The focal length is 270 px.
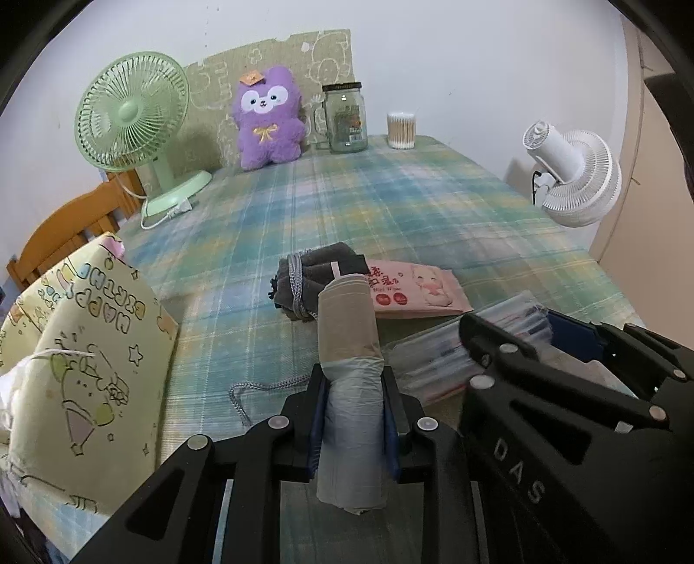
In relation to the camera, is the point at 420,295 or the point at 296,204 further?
the point at 296,204

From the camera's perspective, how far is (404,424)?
73mm

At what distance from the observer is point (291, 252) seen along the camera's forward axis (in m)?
0.233

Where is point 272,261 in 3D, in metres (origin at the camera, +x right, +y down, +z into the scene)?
(-0.068, -0.036, 0.225)

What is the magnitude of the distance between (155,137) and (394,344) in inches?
18.53

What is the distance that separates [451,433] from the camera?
0.067m

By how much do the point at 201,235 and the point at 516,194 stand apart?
0.415 m

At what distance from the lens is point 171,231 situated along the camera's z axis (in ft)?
1.022

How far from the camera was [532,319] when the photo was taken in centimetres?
12.4

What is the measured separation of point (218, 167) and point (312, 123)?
0.236m

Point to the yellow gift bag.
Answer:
[82,339]

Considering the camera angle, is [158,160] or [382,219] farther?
[158,160]

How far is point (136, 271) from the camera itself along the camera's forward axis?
13.2 centimetres

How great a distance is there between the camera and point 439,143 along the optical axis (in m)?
0.466

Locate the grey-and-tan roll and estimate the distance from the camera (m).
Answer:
(349, 377), 0.094 m

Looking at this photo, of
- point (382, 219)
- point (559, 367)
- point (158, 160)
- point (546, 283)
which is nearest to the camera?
point (559, 367)

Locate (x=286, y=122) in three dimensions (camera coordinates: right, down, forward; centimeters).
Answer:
(-11.6, -33.2, 39.7)

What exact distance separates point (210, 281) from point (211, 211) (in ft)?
0.575

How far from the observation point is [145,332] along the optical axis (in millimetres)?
133
